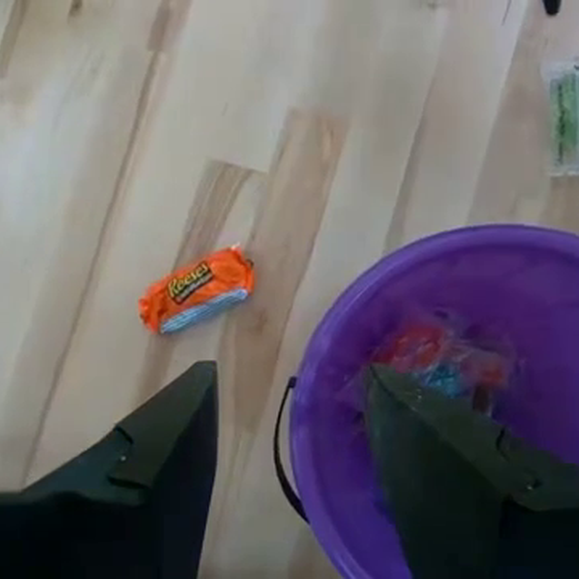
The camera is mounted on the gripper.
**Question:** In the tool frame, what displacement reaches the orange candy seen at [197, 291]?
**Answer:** Left by 4.2 cm / down by 5.8 cm / forward by 22.1 cm

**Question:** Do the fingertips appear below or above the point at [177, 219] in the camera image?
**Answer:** Below

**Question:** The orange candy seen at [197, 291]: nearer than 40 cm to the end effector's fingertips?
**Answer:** Yes

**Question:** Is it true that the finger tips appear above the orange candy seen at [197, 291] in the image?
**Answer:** No

